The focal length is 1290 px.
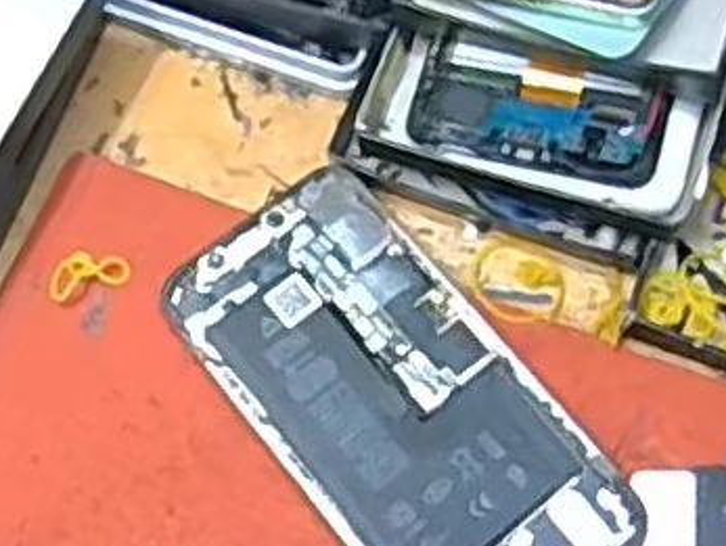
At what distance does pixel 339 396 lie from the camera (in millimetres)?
358

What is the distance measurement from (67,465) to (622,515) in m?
0.15

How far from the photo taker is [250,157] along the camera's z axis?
397mm

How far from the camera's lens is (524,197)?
1.272 ft

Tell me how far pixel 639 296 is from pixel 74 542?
16.9 cm

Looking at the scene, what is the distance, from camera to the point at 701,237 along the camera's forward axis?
37.8 cm

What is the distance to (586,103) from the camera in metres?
0.36

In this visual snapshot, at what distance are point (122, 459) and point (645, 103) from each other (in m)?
0.17

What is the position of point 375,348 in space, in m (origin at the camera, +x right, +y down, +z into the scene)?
(0.004, 0.021, 0.363)

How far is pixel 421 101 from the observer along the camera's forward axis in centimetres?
37.4

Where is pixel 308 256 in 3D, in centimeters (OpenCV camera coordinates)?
(-1.5, -0.5, 37.3)

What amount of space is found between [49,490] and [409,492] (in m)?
0.10

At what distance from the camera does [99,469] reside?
357 mm

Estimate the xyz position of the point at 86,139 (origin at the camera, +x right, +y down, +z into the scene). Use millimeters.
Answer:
(-84, -41, 398)

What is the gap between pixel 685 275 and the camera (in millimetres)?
372

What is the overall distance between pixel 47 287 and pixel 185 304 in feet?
0.13

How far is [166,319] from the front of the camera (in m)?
0.37

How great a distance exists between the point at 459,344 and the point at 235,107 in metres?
0.10

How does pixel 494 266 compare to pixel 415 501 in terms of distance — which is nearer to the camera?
pixel 415 501
